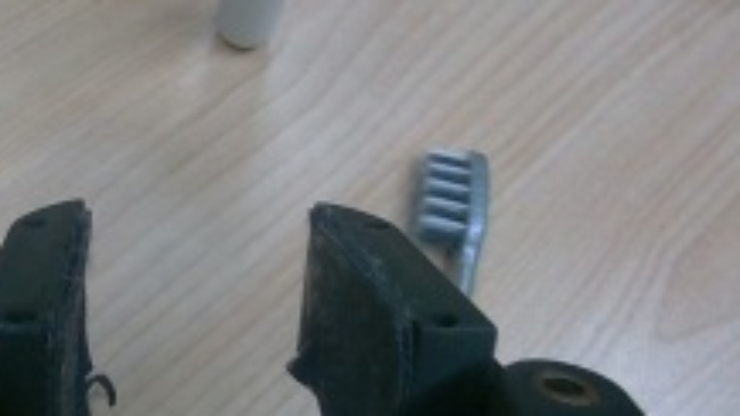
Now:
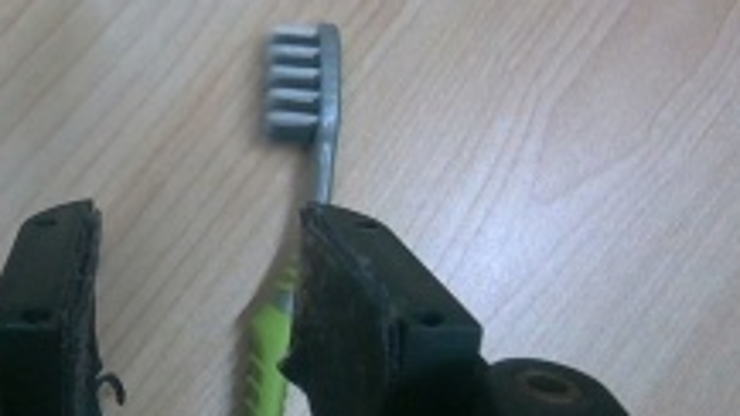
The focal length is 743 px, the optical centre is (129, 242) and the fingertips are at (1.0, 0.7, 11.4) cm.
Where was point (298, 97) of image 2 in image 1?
[448, 206]
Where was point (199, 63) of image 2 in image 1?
[359, 170]
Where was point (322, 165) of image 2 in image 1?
[464, 265]
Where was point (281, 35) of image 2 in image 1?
[436, 155]
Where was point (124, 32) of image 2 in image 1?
[297, 135]
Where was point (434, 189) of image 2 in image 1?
[563, 311]
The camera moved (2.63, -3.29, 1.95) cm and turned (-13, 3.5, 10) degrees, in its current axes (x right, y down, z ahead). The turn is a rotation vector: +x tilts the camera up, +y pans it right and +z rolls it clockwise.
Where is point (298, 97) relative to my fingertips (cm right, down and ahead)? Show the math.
Match in image 1: (448, 206)
Lens distortion: small
Corrected for the turn = (448, 206) rotated by (13, -3.5, -10) degrees = (383, -17)
Parallax in y = -17 − 97 = -114 px
Pixels from centre = -17 − 242 = -259 px
Depth = (focal length × move down − pixels from centre × move ahead) / parallax = (743 × (-3.29) − (-259) × 1.95) / (-114) = (-2444.47 − (-505.05)) / (-114) = -1939.42 / (-114) = 17.0 cm
Right of the camera = (x − centre x) × depth / focal length = (298 − 129) × 17.0 / 743 = 3.9 cm
Down from the camera = (y − centre y) × depth / focal length = (97 − 242) × 17.0 / 743 = -3.3 cm
Offset = (right, down, depth) − fingertips = (3.9, -3.3, 17.0) − (1.0, 0.7, 11.4) = (2.9, -4.0, 5.6) cm
Between the fingers? no
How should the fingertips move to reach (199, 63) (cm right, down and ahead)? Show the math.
Match in image 1: (359, 170)
Lens distortion: small
Corrected for the turn = (359, 170) rotated by (13, -3.5, -10) degrees = (290, -41)
Parallax in y = -41 − 63 = -104 px
Pixels from centre = -41 − 242 = -283 px
Depth = (focal length × move down − pixels from centre × move ahead) / parallax = (743 × (-3.29) − (-283) × 1.95) / (-104) = (-2444.47 − (-551.85)) / (-104) = -1892.62 / (-104) = 18.2 cm
Right of the camera = (x − centre x) × depth / focal length = (199 − 129) × 18.2 / 743 = 1.7 cm
Down from the camera = (y − centre y) × depth / focal length = (63 − 242) × 18.2 / 743 = -4.4 cm
Offset = (right, down, depth) − fingertips = (1.7, -4.4, 18.2) − (1.0, 0.7, 11.4) = (0.7, -5.1, 6.8) cm
Between the fingers? no
